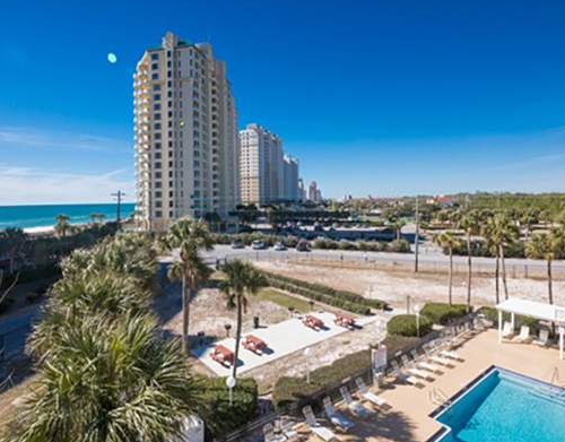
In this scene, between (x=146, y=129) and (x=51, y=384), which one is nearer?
(x=51, y=384)

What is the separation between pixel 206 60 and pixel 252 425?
66.0 m

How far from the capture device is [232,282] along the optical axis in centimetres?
1563

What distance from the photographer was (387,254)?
49621 millimetres

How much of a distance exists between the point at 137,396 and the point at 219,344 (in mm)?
14694

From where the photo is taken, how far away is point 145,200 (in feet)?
200

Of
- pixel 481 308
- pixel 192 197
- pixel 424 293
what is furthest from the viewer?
pixel 192 197

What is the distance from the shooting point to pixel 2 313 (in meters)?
24.6

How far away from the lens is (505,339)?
20817mm

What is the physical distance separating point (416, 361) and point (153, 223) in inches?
1987

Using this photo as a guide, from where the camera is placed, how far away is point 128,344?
251 inches

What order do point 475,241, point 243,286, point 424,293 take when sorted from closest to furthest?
1. point 243,286
2. point 424,293
3. point 475,241

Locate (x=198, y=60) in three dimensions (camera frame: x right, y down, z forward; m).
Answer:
(-14.83, -27.99, 61.94)

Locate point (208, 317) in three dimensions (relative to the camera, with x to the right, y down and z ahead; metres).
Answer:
(-5.08, 6.30, 25.06)

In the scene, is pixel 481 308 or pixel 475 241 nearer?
pixel 481 308

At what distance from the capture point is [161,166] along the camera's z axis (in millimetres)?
60147

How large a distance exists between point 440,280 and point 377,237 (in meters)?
30.3

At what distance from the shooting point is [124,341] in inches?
249

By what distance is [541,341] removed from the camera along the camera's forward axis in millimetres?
20393

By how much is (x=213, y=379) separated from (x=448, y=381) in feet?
31.0

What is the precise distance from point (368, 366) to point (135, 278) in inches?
395

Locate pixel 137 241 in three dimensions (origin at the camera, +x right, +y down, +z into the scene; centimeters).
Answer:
(-731, 95, 1813)

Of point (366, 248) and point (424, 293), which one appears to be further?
point (366, 248)
